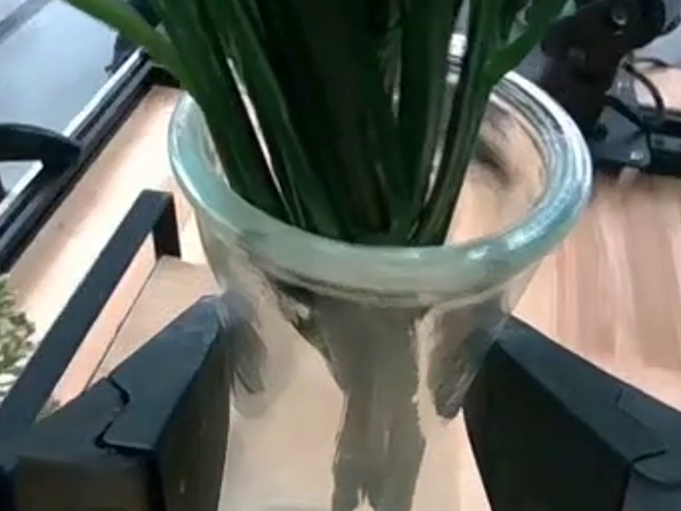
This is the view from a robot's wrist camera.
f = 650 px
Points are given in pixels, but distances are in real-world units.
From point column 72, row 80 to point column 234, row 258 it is 84.6 inches.
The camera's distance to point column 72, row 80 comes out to 77.7 inches.
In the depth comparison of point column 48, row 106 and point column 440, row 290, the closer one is point column 440, row 290.
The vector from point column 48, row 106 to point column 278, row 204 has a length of 80.4 inches.
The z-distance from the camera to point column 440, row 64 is 2.8 inches.
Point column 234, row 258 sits 3.0 inches from the camera.
